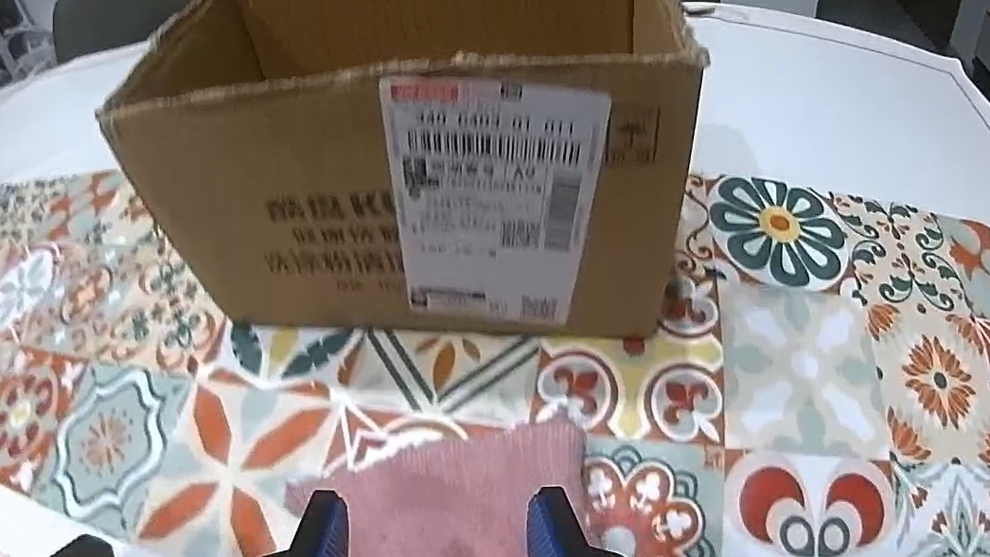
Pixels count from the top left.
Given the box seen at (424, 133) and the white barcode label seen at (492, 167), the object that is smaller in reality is the white barcode label.
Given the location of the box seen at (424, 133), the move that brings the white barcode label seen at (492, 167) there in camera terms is 2.4cm left, 0.9cm up and 1.0cm back.
